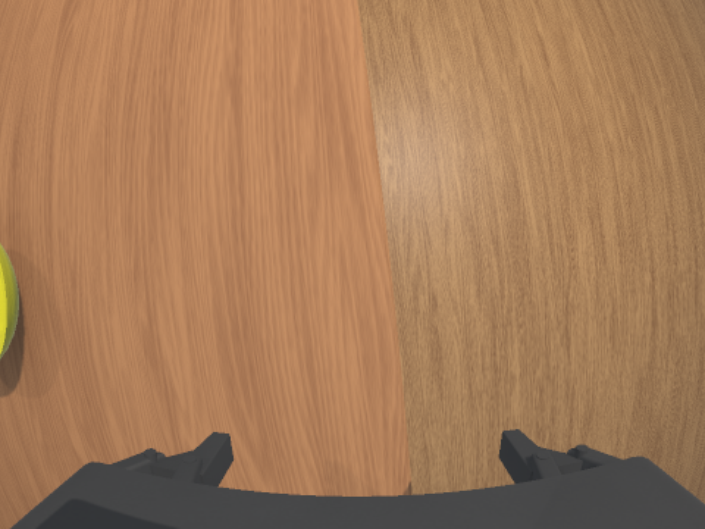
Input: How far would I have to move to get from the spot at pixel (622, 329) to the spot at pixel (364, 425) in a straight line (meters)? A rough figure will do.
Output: 1.26 m
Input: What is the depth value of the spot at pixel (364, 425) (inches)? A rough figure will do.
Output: 7 in
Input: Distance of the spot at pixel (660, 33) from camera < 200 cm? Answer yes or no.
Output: yes
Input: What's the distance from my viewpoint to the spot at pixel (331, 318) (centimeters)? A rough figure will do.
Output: 18 cm
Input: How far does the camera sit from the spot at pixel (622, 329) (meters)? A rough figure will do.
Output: 1.04 m
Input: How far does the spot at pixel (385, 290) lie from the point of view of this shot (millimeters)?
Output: 175 mm
